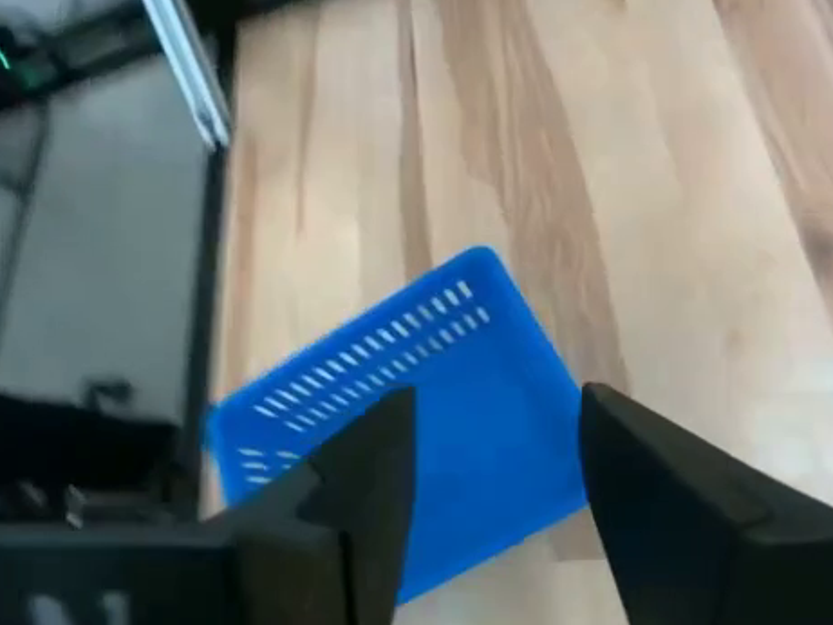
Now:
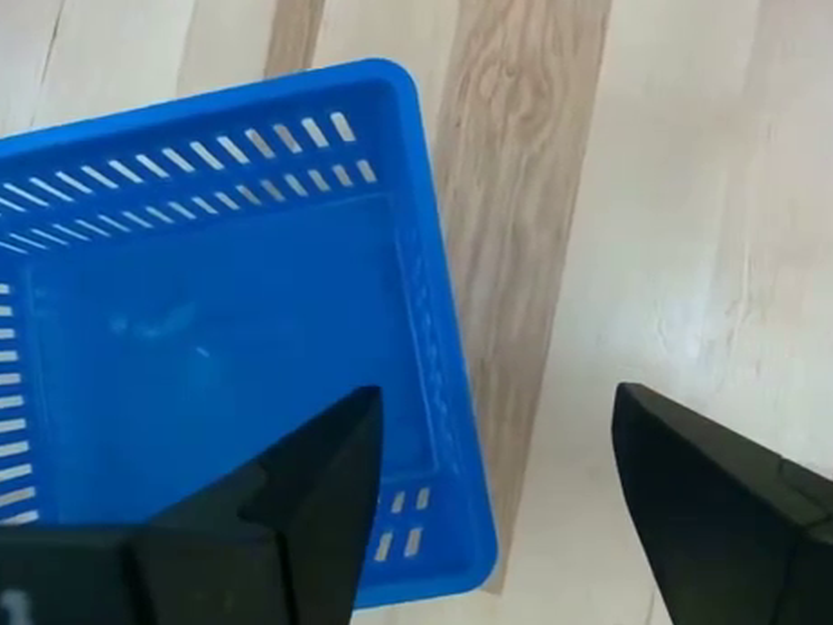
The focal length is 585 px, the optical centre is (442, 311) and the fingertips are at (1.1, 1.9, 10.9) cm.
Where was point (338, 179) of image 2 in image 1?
[468, 324]
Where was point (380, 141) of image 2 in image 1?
[487, 291]
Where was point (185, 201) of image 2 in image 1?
[388, 365]
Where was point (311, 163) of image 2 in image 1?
[452, 318]
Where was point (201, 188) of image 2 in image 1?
[393, 355]
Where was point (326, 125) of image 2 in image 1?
[456, 290]
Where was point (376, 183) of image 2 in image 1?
[490, 320]
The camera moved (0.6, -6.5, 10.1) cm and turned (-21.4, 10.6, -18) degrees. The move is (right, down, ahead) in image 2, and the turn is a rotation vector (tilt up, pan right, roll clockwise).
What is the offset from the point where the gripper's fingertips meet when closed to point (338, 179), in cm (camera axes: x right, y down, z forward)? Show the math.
Match in image 1: (468, 324)
Lens distortion: small
Corrected for the turn = (468, 324) rotated by (21.4, -10.6, 18) degrees = (389, 89)
Parallax in y = 89 − 179 = -90 px
Pixels from centre = 89 − 311 = -222 px
Depth = (focal length × move down − pixels from centre × move ahead) ÷ parallax = (585 × (-6.5) − (-222) × 10.1) ÷ (-90) = (-3802.5 − (-2242.2)) ÷ (-90) = -1560.3 ÷ (-90) = 17.3 cm
Right of the camera = (x − centre x) × depth ÷ focal length = (338 − 442) × 17.3 ÷ 585 = -3.1 cm
Down from the camera = (y − centre y) × depth ÷ focal length = (179 − 311) × 17.3 ÷ 585 = -3.9 cm
Offset = (right, down, depth) − fingertips = (-3.1, -3.9, 17.3) − (1.1, 1.9, 10.9) = (-4.2, -5.8, 6.4) cm
Would closing now pinch that exact spot? no
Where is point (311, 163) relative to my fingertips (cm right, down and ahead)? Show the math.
Match in image 1: (452, 318)
Lens distortion: small
Corrected for the turn = (452, 318) rotated by (21.4, -10.6, 18) degrees = (374, 76)
Parallax in y = 76 − 163 = -87 px
Pixels from centre = 76 − 311 = -235 px
Depth = (focal length × move down − pixels from centre × move ahead) ÷ parallax = (585 × (-6.5) − (-235) × 10.1) ÷ (-87) = (-3802.5 − (-2373.5)) ÷ (-87) = -1429 ÷ (-87) = 16.4 cm
Right of the camera = (x − centre x) × depth ÷ focal length = (311 − 442) × 16.4 ÷ 585 = -3.7 cm
Down from the camera = (y − centre y) × depth ÷ focal length = (163 − 311) × 16.4 ÷ 585 = -4.1 cm
Offset = (right, down, depth) − fingertips = (-3.7, -4.1, 16.4) − (1.1, 1.9, 10.9) = (-4.8, -6.0, 5.5) cm
Would closing now pinch that exact spot? no
